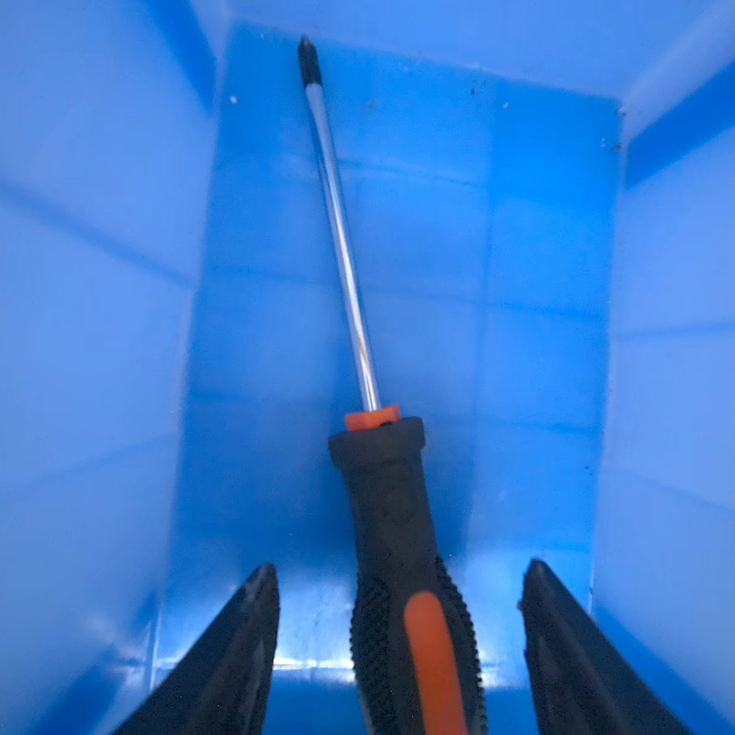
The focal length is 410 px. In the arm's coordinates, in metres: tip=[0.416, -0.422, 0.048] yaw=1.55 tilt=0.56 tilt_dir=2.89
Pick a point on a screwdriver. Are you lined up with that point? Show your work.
Screwdriver: at (415, 654)
Where the gripper would land: (401, 590)
Gap right in the image: about 0.003 m
Gap up in the image: about -0.012 m
Image right, in the arm's axes = (cos(yaw), sin(yaw)) = (cos(1.55), sin(1.55)) = (0.021, 1.000)
Image up, in the arm's axes = (-sin(yaw), cos(yaw)) = (-1.000, 0.021)
Move = gap right * image right + gap up * image up = 0.003 * (0.021, 1.000) + (-0.012) * (-1.000, 0.021) = (0.012, 0.003) m
New position = tip + move = (0.416, -0.422) + (0.012, 0.003) = (0.428, -0.419) m
Distance to move = sqrt(0.012^2 + 0.003^2) = 0.012 m
Lined up (within 0.02 m)? 0.012 < 0.02, so yes
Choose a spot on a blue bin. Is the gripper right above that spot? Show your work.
Blue bin: at (677, 207)
Where the gripper would land: (401, 590)
Gap right in the image: about 0.072 m
Gap up in the image: about 0.088 m
Image right, in the arm's axes = (cos(yaw), sin(yaw)) = (cos(1.55), sin(1.55)) = (0.021, 1.000)
Image up, in the arm's axes = (-sin(yaw), cos(yaw)) = (-1.000, 0.021)
Move = gap right * image right + gap up * image up = 0.072 * (0.021, 1.000) + 0.088 * (-1.000, 0.021) = (-0.086, 0.074) m
New position = tip + move = (0.416, -0.422) + (-0.086, 0.074) = (0.330, -0.348) m
Distance to move = sqrt((-0.086)^2 + 0.074^2) = 0.113 m
Lined up (within 0.02 m)? 0.113 >= 0.02, so no
